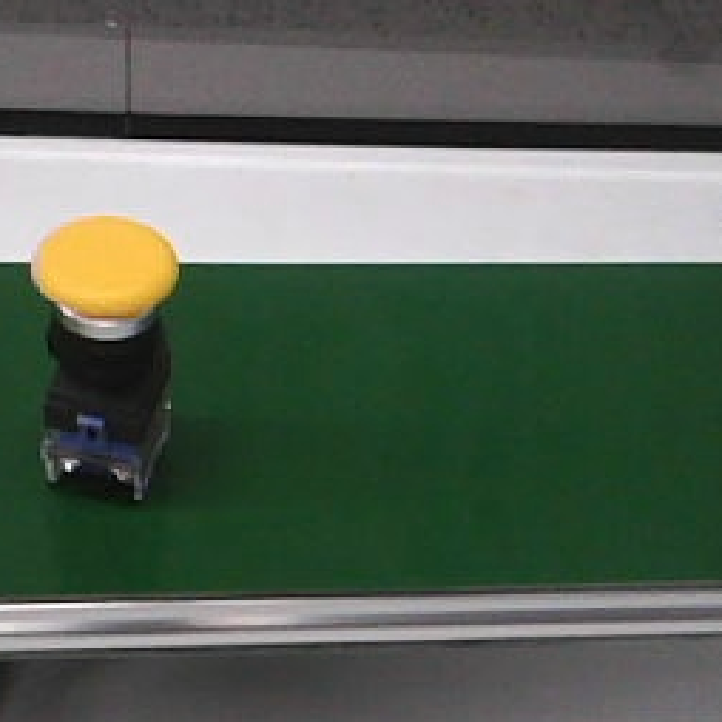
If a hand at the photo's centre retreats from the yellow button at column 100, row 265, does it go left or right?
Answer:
right
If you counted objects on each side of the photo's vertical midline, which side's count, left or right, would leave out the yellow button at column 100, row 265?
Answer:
right
